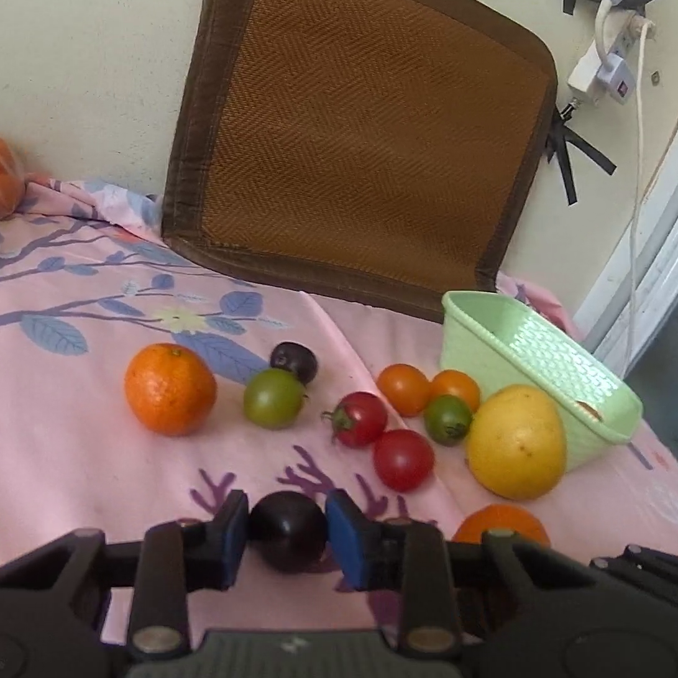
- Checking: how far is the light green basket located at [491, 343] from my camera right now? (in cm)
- about 28.4cm
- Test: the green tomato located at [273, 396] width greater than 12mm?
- yes
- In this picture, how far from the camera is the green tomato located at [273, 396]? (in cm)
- about 21.0cm
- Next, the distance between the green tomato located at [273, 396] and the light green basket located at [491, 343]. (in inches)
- about 6.3in
